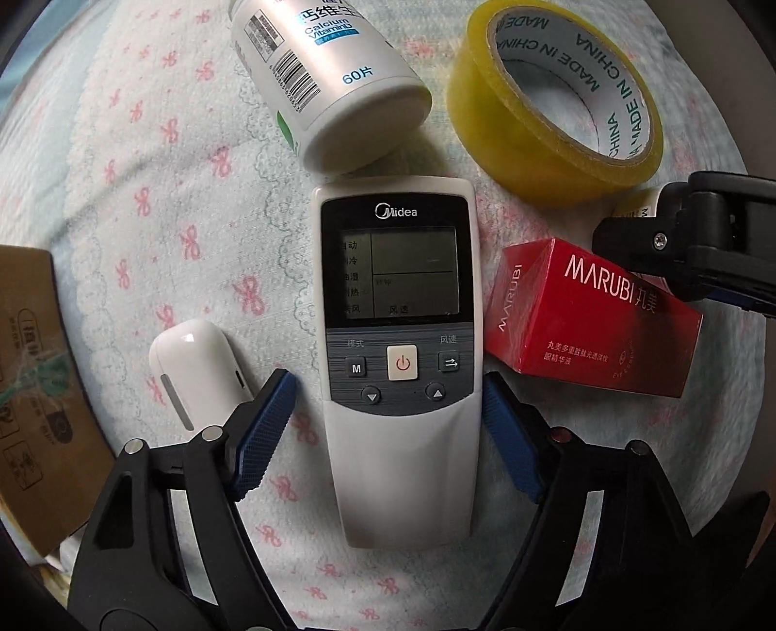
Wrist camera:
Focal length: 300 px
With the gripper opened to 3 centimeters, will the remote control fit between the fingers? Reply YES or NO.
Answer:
NO.
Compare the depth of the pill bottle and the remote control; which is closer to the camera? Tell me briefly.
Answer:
Should be the pill bottle.
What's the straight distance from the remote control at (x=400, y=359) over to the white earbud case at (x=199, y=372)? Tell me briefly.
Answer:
Roughly 7.6 centimeters.
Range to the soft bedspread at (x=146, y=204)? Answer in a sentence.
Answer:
It's about 10.4 centimeters away.
